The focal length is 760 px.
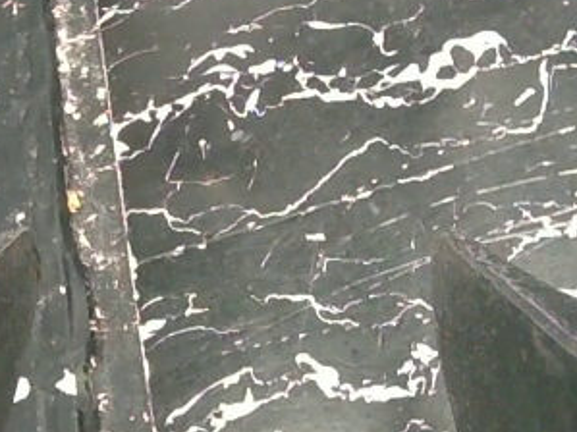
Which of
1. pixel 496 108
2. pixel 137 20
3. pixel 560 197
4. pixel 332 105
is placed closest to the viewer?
pixel 560 197

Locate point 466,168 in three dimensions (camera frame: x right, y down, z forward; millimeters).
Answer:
(78, -21, 342)

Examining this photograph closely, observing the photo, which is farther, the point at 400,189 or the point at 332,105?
the point at 332,105

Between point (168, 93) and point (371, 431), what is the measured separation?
20.0 centimetres

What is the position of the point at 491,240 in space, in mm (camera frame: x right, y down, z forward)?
(85, 10, 327)

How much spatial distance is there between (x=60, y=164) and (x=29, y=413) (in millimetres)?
132

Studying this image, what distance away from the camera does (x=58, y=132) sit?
0.417 m

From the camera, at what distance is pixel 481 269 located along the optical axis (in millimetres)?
123

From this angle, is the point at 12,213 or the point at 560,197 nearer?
the point at 560,197

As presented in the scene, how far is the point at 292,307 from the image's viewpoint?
33.7cm

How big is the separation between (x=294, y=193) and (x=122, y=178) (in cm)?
9.3

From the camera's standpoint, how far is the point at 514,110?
346 millimetres

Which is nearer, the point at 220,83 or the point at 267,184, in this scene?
the point at 267,184

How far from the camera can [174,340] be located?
346mm

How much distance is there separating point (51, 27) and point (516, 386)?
0.409 m

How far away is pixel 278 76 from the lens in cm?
38.6

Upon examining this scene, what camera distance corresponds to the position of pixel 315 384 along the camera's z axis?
32.3cm

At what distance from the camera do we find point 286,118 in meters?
0.375

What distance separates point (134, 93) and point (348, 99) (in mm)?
119

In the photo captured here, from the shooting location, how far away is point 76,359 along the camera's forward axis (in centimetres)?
35.9

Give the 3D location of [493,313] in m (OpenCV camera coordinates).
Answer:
(0.030, 0.014, 0.116)

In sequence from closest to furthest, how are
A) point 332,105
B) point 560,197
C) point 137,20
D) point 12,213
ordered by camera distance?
1. point 560,197
2. point 332,105
3. point 12,213
4. point 137,20

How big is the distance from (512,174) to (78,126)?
0.756ft
